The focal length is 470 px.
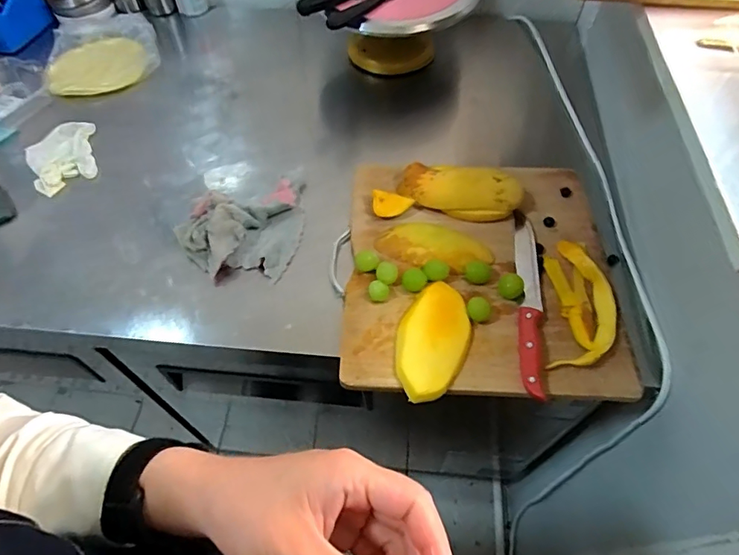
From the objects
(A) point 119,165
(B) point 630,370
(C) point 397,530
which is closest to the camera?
(C) point 397,530

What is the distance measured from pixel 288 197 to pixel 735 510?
2.189 ft

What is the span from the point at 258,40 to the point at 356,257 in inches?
20.21

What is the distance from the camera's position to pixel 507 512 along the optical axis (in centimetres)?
117.4

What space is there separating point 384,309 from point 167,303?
0.282 meters

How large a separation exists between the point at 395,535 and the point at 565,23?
1018 millimetres

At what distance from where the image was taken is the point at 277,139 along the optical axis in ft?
2.521

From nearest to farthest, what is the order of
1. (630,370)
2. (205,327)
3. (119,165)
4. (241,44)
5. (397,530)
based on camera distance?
1. (397,530)
2. (630,370)
3. (205,327)
4. (119,165)
5. (241,44)

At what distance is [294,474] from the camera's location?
23.3 centimetres

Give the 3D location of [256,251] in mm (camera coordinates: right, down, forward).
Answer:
(-156, -36, 653)

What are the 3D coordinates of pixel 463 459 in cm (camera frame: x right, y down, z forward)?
(19.1, 36.7, 96.1)

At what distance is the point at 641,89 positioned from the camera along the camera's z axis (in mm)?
736

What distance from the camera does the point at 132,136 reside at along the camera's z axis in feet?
2.661

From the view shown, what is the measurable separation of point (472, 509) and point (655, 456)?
652 mm

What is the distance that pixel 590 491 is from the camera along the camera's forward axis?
29.36 inches

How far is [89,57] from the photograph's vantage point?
0.875 m

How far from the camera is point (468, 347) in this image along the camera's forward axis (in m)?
0.555

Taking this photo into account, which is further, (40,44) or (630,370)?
(40,44)

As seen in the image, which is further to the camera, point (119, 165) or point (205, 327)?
point (119, 165)

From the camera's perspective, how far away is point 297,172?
716 mm

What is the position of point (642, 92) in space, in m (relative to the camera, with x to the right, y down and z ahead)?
(0.423, -0.286, 0.735)

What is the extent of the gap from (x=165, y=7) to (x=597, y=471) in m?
1.199

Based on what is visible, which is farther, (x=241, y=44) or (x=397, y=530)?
(x=241, y=44)
